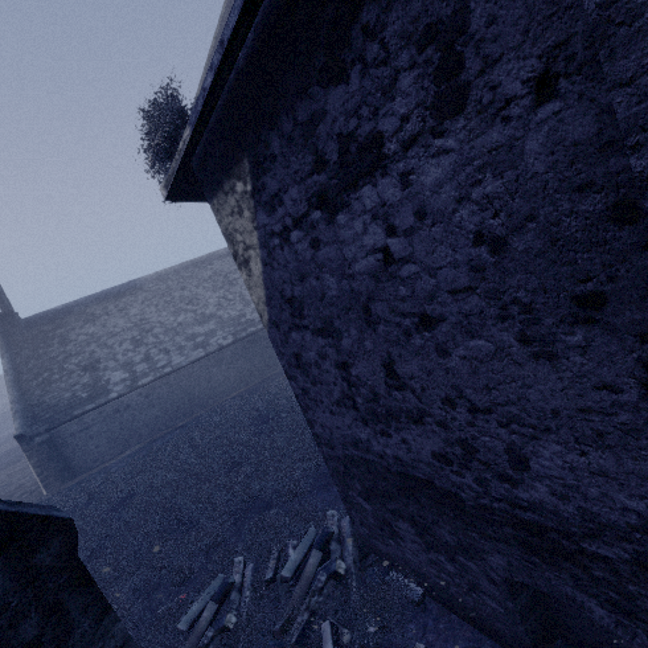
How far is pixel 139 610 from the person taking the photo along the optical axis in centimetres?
840

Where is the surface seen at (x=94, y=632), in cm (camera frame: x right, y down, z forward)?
(-177, 238, 329)

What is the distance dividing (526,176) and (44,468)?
83.0 feet

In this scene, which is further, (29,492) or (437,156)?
(29,492)

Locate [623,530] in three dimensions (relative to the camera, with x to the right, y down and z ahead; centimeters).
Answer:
(212, 146, 294)

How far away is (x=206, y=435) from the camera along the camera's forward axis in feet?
59.8

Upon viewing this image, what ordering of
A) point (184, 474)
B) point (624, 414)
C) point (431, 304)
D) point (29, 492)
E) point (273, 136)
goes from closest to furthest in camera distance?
point (624, 414)
point (431, 304)
point (273, 136)
point (184, 474)
point (29, 492)

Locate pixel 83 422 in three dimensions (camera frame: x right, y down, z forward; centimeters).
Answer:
(-1250, 513, 2234)

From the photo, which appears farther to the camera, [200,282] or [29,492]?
[200,282]

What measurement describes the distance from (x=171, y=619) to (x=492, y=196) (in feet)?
28.5

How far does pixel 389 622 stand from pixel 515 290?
217 inches

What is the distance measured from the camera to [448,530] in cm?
490

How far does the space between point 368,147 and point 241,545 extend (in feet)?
28.7

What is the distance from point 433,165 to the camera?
2.89 meters

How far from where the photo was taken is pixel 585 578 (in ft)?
11.3

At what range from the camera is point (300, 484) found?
35.1 feet

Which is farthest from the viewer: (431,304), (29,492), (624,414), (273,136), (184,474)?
(29,492)

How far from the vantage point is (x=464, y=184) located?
9.03ft

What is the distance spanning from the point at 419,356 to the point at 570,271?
5.51 feet

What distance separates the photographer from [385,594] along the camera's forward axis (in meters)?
6.10

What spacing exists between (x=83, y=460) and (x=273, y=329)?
20563 millimetres

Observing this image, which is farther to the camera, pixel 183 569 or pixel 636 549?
pixel 183 569

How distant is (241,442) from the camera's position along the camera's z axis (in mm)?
15006
